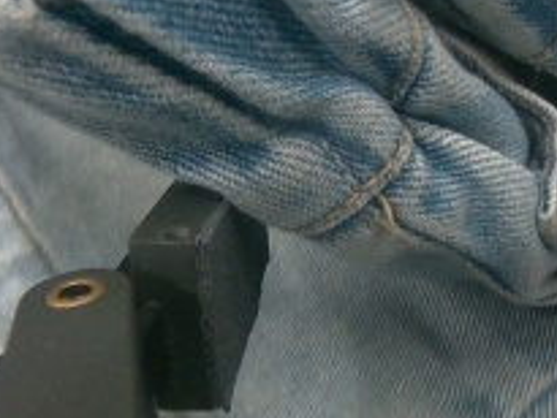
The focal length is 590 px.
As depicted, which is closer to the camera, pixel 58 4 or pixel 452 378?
pixel 58 4

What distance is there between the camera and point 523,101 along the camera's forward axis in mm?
83

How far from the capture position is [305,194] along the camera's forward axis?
0.261ft

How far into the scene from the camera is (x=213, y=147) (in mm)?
83

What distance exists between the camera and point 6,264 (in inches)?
5.73

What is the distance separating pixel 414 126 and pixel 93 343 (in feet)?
0.156

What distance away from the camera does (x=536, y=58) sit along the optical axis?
79 millimetres

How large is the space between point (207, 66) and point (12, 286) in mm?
89

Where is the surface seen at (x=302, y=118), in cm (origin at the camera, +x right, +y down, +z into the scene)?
(0.3, -1.2, 7.8)

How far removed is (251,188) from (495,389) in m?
0.051

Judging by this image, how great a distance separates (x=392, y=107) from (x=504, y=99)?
0.018 meters

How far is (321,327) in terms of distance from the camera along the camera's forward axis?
4.30 inches

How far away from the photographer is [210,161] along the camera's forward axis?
83mm

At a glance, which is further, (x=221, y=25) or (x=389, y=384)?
(x=389, y=384)

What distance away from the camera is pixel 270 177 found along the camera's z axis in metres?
0.080

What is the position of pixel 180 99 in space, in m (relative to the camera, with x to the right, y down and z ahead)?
(-0.012, -0.014, 0.078)

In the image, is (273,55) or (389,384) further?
(389,384)

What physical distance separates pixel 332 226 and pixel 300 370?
0.036m

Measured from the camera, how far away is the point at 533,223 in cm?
8.2

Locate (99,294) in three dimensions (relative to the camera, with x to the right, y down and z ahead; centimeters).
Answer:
(-2.0, 1.0, 7.4)
